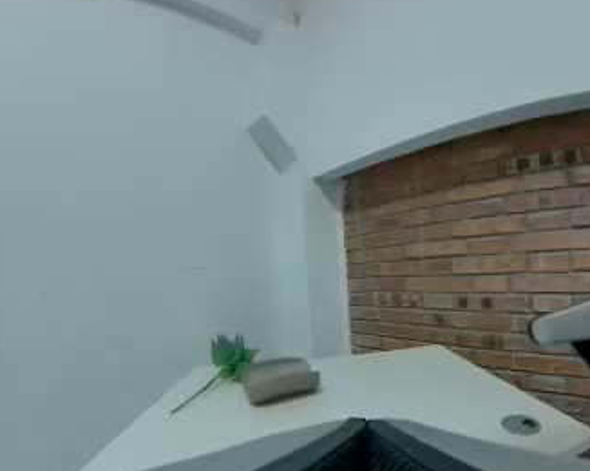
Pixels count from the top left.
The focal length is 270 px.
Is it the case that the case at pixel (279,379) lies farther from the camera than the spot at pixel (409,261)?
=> no
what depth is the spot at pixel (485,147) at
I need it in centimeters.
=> It's 71.1 centimeters away.
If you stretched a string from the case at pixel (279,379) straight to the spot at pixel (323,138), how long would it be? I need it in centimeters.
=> Around 89.2 centimeters, point to point.
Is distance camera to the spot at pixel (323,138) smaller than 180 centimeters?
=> yes
